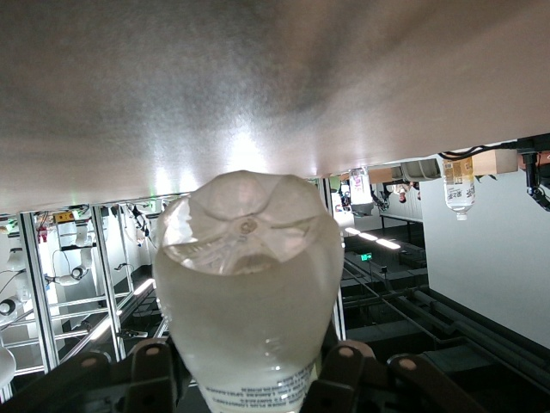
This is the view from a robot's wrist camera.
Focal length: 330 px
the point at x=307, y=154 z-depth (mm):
277
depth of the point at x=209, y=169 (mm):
293
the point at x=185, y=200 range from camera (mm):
116
